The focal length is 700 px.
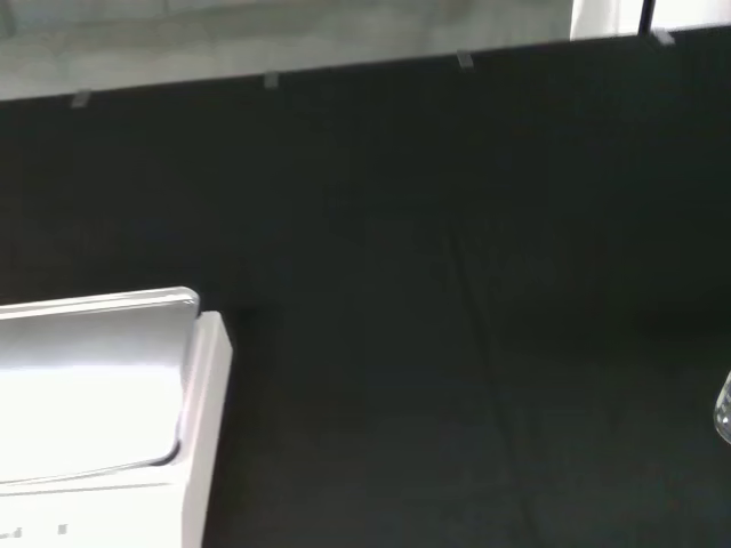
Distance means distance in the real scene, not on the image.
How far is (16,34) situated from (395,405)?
3.190ft

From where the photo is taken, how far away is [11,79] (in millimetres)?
1197

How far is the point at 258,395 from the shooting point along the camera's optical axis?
580 mm

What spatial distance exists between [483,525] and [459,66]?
668 millimetres

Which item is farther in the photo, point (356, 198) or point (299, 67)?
point (299, 67)

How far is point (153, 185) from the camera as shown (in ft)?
2.650

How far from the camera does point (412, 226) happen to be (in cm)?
72.4

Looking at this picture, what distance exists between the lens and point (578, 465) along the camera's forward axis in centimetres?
51.2

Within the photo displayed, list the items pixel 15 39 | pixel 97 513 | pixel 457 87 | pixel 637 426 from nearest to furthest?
pixel 97 513 < pixel 637 426 < pixel 457 87 < pixel 15 39

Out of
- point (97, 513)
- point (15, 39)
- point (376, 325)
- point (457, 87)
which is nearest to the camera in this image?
point (97, 513)

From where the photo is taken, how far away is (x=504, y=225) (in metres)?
0.716

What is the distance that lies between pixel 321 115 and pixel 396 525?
1.847 ft

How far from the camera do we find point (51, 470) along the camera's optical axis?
454mm

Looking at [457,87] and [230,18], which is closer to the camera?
[457,87]

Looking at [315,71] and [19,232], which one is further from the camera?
[315,71]

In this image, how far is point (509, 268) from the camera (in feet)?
2.192

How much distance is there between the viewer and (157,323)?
540 millimetres

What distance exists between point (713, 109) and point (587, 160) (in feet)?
0.627

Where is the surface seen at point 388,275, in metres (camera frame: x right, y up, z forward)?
(0.019, -0.001, 0.673)

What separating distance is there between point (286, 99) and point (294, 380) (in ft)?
1.554

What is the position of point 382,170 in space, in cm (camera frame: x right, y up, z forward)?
(1.5, 12.0, 80.0)

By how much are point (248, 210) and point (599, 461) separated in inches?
17.37

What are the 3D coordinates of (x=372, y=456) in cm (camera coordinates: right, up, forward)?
(0.3, -13.8, 53.0)
